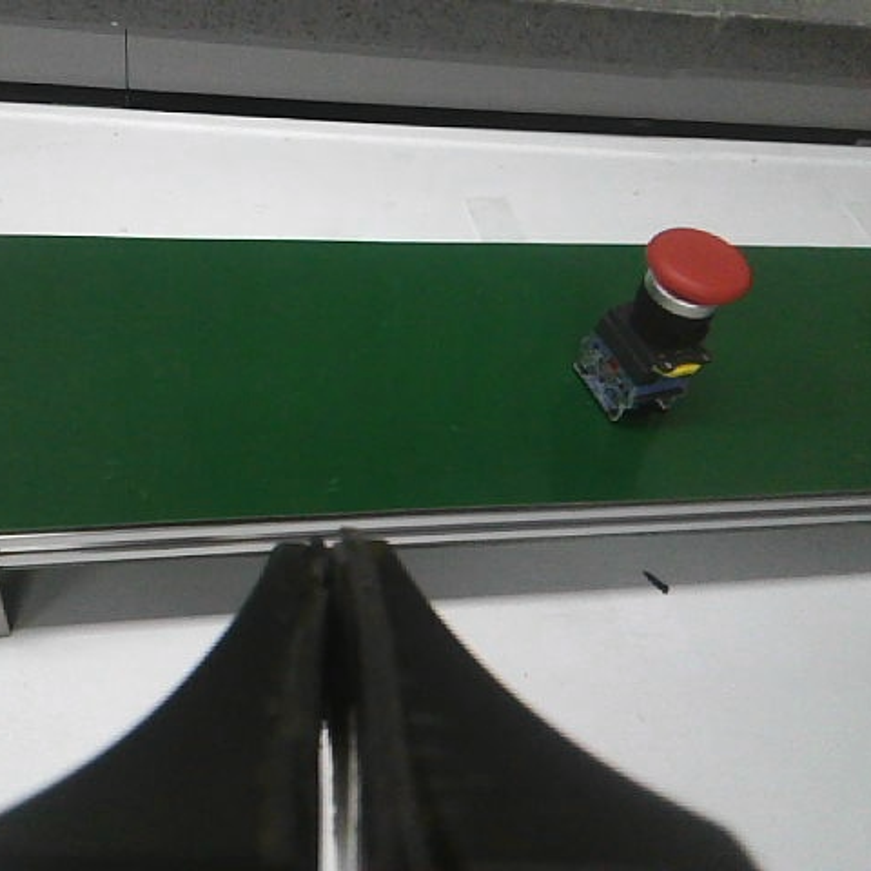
### How much jaw opening does the red round-capped push button at pixel [697, 267] require?
A) 1 cm B) 2 cm C) 7 cm D) 4 cm
D) 4 cm

### depth from camera for the red round-capped push button at pixel [697, 267]
A) 16 cm B) 32 cm
B) 32 cm

